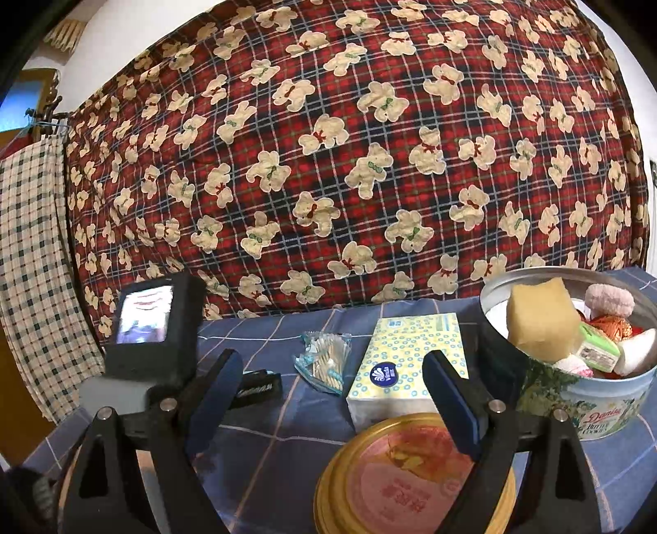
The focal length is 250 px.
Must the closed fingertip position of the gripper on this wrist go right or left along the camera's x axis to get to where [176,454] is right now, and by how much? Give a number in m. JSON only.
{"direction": "left", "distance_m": 0.043}

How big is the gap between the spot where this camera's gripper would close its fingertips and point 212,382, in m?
0.065

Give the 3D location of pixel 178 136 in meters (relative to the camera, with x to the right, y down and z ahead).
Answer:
(-0.299, -0.285, 0.365)

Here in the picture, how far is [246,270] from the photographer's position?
1.445 ft

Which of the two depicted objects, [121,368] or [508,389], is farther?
[508,389]

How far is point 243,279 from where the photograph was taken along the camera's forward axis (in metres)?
0.453

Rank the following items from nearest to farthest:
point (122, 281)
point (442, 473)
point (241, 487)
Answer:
point (442, 473), point (241, 487), point (122, 281)

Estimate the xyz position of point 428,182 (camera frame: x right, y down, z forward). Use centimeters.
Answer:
(14.7, -15.2, 34.3)

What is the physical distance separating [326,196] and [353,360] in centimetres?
24.1

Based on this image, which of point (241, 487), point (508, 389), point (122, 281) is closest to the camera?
point (241, 487)

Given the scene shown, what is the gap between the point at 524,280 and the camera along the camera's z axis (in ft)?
0.986

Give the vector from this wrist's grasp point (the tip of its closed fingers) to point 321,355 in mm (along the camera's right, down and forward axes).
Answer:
(-12, 45, 147)

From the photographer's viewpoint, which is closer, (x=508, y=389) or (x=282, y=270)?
(x=508, y=389)

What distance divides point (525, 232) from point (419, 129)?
10.30 inches

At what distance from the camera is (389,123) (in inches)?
12.39

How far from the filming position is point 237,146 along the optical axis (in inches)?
14.07

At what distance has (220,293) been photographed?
1.597 ft

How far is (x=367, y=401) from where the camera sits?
0.170 metres

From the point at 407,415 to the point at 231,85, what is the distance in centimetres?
54.8

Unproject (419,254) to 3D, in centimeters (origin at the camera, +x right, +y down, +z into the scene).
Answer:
(14.2, -4.5, 39.0)

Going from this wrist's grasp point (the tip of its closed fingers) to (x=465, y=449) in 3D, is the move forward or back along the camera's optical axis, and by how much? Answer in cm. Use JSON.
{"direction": "back", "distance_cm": 6.6}

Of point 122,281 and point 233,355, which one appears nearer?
point 233,355

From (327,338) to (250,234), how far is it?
0.228 meters

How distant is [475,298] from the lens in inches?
15.19

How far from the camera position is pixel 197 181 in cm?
38.9

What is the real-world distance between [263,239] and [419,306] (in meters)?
0.282

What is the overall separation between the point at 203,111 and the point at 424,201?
0.436 metres
